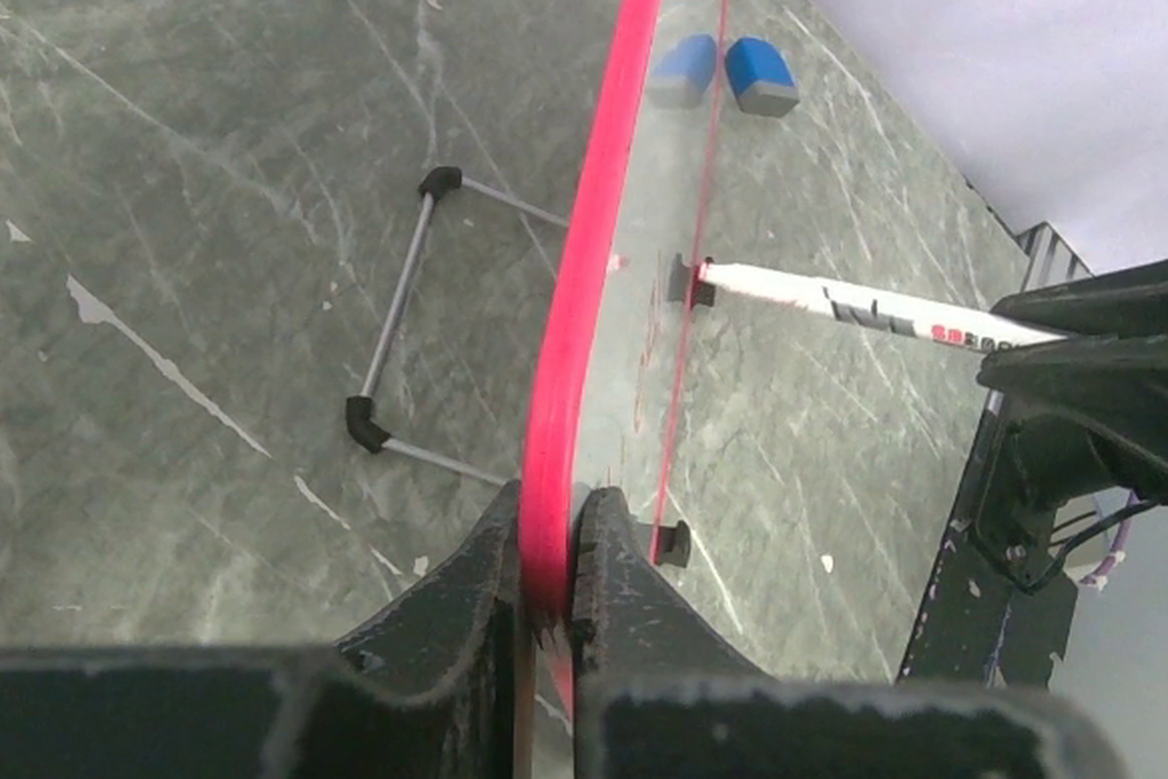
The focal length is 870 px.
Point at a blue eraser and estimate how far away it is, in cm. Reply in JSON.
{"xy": [763, 89], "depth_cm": 59.4}
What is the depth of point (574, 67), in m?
0.52
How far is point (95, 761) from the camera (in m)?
0.03
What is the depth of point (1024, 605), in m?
0.57
